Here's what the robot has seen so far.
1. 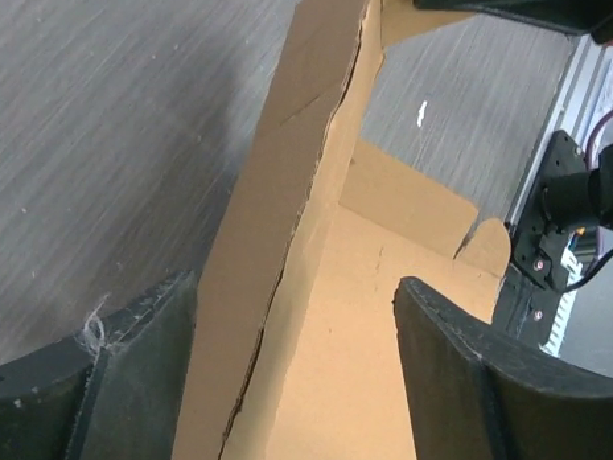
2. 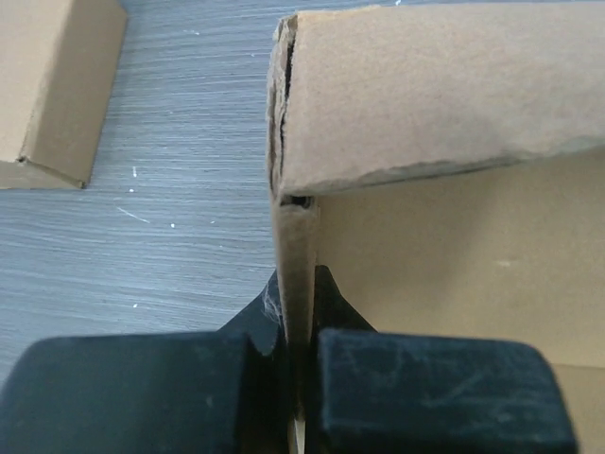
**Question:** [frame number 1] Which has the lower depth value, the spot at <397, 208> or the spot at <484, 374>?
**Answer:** the spot at <484, 374>

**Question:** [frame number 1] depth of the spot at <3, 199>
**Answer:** 334 millimeters from the camera.

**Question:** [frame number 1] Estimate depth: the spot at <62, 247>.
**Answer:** 348 millimeters from the camera.

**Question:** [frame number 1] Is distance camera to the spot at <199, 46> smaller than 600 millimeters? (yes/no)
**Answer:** Yes.

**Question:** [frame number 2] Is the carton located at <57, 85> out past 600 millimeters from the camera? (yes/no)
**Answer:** No.

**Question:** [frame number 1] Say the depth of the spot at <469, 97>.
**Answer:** About 576 millimeters.

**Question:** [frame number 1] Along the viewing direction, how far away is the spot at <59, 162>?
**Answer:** About 355 millimeters from the camera.

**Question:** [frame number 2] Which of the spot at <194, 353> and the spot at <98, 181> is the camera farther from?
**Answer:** The spot at <98, 181> is the farther one.

